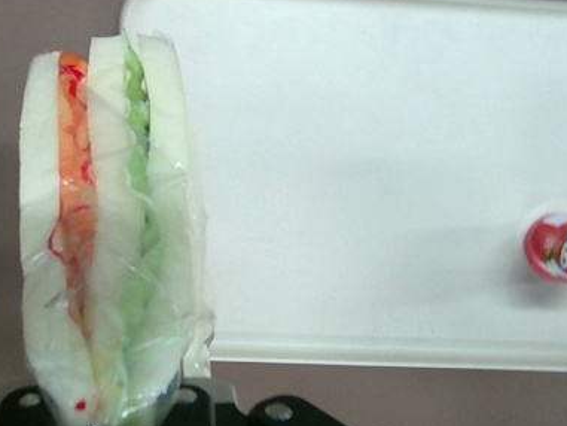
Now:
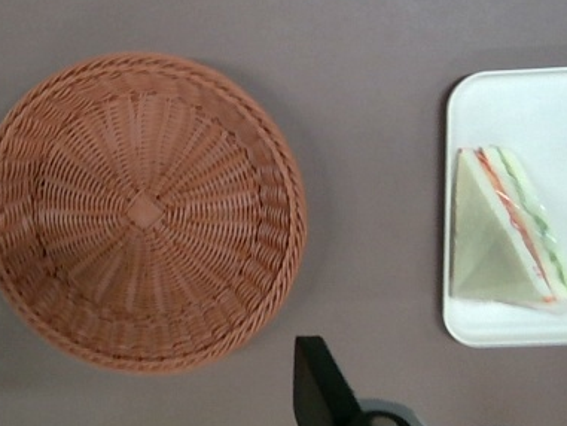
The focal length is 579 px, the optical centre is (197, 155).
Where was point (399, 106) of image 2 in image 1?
[63, 17]
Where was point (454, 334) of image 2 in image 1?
hidden
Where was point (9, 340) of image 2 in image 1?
out of view
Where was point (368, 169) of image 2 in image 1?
[17, 97]
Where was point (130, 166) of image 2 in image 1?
out of view
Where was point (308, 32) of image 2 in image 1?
out of view
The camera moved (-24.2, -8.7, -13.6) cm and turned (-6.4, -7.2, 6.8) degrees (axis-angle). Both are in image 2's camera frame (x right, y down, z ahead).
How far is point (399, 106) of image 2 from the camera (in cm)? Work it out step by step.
Match in image 1: (63, 17)
Lens distortion: small
Without the rotation = (63, 17) rotated by (6.4, 7.2, -6.8) degrees = (116, -36)
Disparity in x = 116 - 399 = -283 px
Pixels from centre = 116 - 197 = -81 px
Depth = (focal length * move right - pixels from centre * move ahead) / disparity = (579 * (-24.2) - (-81) * (-13.6)) / (-283) = (-14011.8 - 1101.6) / (-283) = -15113.4 / (-283) = 53.4 cm
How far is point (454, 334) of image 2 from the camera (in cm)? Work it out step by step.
Match in image 1: hidden, so can't triangulate
Depth by eye: about 56.0 cm
